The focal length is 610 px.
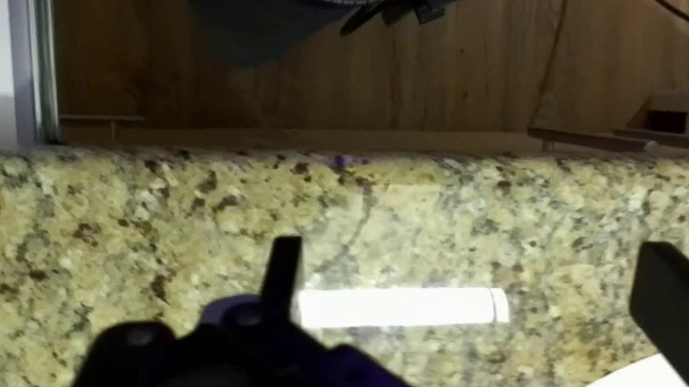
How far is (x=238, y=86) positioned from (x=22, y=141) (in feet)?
2.569

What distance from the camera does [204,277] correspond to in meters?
0.305

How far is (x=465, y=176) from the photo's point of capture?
306 millimetres

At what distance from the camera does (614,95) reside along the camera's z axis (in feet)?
4.056

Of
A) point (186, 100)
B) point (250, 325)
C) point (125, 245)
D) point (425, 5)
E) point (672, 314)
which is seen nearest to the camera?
point (250, 325)

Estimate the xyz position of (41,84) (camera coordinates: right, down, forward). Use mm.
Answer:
(-186, -67, 380)

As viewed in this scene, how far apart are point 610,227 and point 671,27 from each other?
1.108 meters

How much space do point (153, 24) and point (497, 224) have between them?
3.109ft

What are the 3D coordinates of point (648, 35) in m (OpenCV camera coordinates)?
(0.619, -0.322, 1.224)

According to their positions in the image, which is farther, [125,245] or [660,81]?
[660,81]

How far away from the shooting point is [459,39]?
1.179m

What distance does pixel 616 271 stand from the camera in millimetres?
326

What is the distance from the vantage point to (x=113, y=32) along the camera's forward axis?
3.590 ft

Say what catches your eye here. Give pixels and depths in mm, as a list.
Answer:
- bright strip (402, 307): 315 mm

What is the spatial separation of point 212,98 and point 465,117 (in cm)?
49.0

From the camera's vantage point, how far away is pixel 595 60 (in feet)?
4.001

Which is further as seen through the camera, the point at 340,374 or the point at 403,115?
the point at 403,115

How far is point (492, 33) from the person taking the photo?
1186 mm
